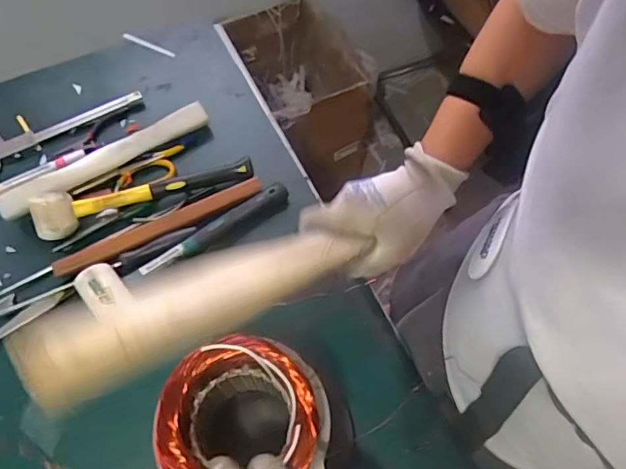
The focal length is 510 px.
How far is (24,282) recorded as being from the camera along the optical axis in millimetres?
651

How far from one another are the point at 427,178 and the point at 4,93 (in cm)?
67.3

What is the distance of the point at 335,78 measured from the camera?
4.570ft

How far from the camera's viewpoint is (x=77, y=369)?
30.2 cm

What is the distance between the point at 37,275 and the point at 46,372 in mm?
411

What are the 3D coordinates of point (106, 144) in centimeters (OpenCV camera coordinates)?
(-28.9, -12.6, 71.8)

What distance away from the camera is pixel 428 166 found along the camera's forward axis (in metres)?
0.440

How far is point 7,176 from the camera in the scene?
0.720 meters

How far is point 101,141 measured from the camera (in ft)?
2.405

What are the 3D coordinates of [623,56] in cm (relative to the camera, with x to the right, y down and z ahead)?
(13.8, -7.9, 23.0)

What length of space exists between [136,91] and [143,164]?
13.2 centimetres

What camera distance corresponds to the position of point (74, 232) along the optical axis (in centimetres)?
66.8

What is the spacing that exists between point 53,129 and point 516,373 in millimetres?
703

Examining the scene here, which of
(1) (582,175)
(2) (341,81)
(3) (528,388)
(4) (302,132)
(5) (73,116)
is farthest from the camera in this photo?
(2) (341,81)

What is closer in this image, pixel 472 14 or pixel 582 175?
pixel 582 175

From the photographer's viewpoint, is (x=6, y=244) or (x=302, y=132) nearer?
(x=6, y=244)

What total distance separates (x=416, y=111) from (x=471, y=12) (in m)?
0.602

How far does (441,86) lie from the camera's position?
198.1 centimetres

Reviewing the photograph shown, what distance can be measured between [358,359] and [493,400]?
0.742ft

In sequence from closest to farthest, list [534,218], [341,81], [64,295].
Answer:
[534,218]
[64,295]
[341,81]

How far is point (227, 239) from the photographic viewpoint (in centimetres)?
66.9

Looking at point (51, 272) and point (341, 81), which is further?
point (341, 81)

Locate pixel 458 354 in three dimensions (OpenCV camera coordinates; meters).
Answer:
(0.125, 0.103, 0.441)
